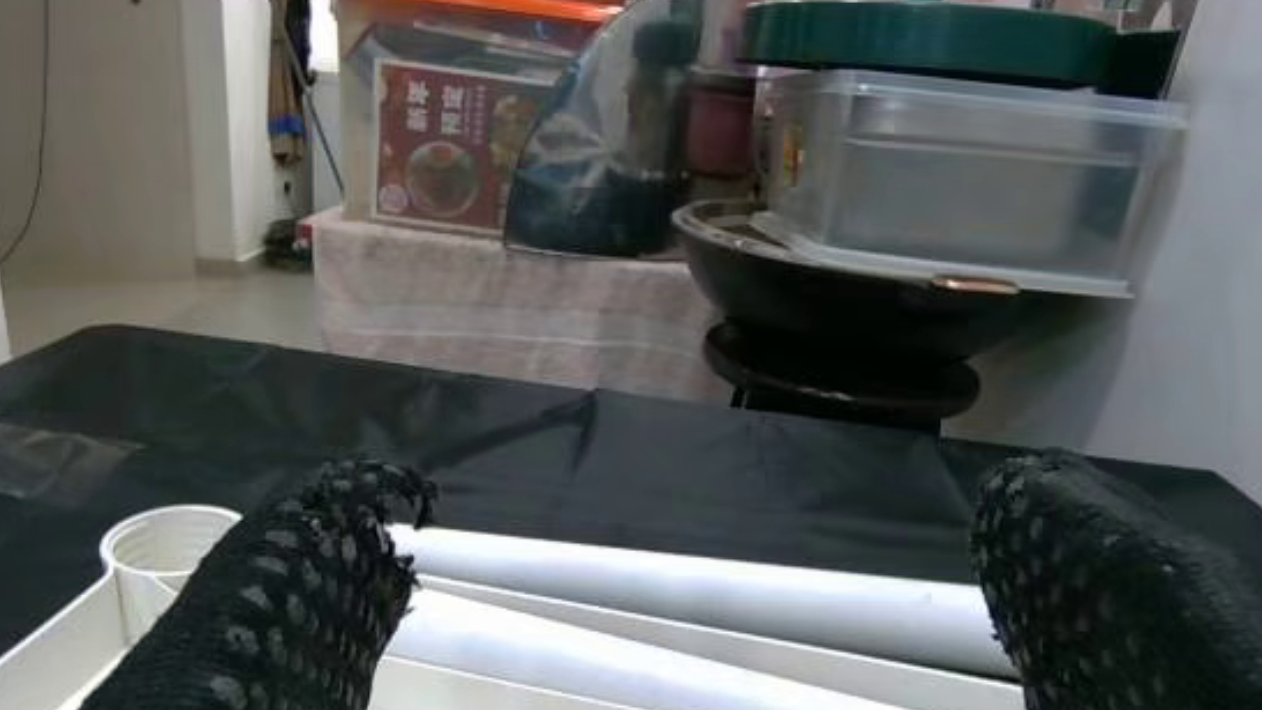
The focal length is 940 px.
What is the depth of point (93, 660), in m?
0.310
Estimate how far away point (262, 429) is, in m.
0.534
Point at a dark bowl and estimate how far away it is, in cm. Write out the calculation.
Pixel: (754, 278)
Opposite edges: (682, 243), (997, 343)
Size in the image = √((997 − 682)² + (343 − 243)²) = 330 px
Physical size ≈ 29.1 cm
Distance = focal length × physical size / size in the image = 940 × 29.1 / 330 = 82.9 cm
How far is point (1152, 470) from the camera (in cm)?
64.0
